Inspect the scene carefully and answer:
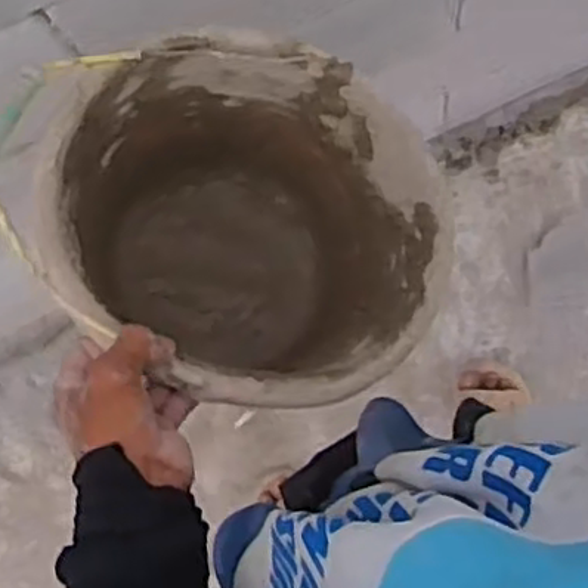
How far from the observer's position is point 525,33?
1.14 meters

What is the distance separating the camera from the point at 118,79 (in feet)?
2.15

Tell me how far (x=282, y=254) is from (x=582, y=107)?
2.655 ft

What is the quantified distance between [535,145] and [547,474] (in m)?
1.12

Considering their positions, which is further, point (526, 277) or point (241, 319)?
point (526, 277)

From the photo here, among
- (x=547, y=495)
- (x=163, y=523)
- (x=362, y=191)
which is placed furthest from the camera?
(x=362, y=191)

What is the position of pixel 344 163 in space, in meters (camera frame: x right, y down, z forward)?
(0.041, -0.104, 0.749)

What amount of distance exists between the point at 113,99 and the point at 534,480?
0.40 metres

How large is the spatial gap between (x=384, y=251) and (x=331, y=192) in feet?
0.23

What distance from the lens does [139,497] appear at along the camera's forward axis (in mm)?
548

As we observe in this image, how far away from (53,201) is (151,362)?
0.13 metres

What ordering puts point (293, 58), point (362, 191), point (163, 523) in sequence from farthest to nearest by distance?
point (362, 191) > point (293, 58) > point (163, 523)

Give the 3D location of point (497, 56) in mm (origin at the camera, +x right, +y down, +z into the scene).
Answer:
(260, -303, 1194)

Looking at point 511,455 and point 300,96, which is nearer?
point 511,455

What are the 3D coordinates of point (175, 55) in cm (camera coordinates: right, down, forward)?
(-8.2, -16.6, 66.4)

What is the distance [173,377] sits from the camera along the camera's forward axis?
1.991 feet

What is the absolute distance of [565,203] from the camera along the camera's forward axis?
4.805ft

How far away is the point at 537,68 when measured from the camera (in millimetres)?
1293

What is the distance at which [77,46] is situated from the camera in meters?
0.76

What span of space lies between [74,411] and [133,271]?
0.25 m

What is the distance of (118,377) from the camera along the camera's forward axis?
55.6 cm

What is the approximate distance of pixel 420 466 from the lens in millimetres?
491

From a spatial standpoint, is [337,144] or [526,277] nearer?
[337,144]
